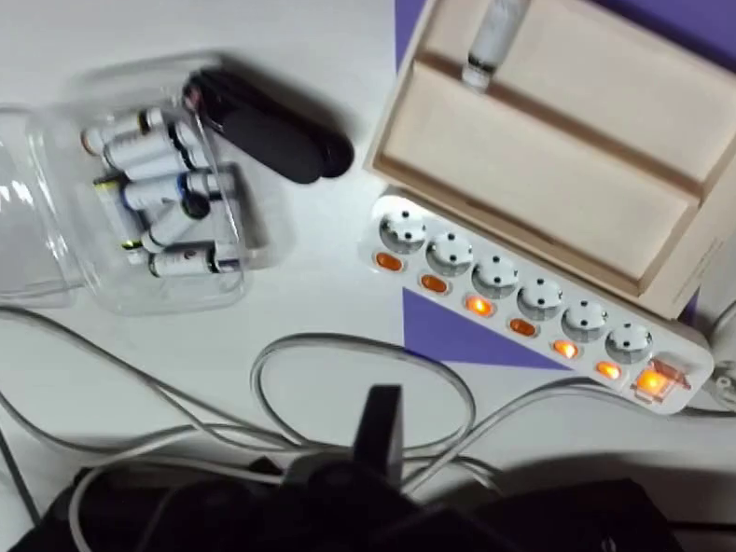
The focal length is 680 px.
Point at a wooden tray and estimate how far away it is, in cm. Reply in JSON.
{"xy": [604, 163], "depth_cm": 54.0}
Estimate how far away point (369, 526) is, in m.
0.101
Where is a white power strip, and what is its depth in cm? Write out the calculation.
Pixel: (638, 352)
Opposite edges: (372, 221), (702, 385)
Apparent size = √((702 − 372)² + (385 − 221)²) = 369 px
True size ≈ 30.9 cm
Distance from the camera = focal length × true size / apparent size = 680 × 30.9 / 369 = 56.9 cm
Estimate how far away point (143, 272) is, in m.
0.642
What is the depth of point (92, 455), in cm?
76.1
